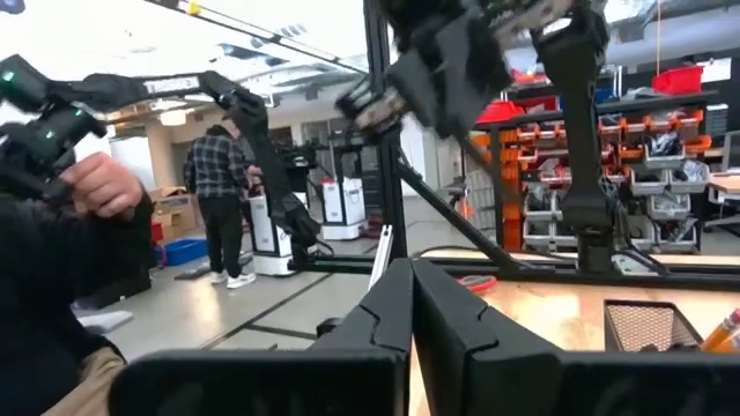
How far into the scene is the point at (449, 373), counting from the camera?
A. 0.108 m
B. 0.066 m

B.

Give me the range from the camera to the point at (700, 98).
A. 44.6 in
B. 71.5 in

B.

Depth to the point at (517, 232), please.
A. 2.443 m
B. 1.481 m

A.

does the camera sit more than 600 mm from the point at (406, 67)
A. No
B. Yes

A.

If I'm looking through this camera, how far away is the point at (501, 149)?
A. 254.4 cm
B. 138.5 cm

A.

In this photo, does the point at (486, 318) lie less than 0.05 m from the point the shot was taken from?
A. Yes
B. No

B.

